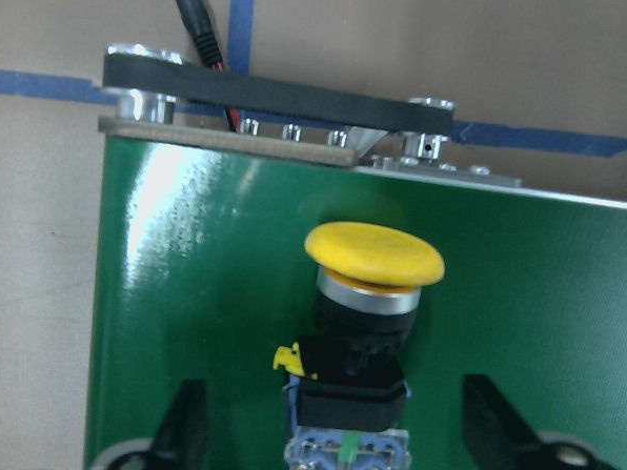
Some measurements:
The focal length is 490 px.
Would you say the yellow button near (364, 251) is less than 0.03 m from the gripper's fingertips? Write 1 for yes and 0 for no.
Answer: 0
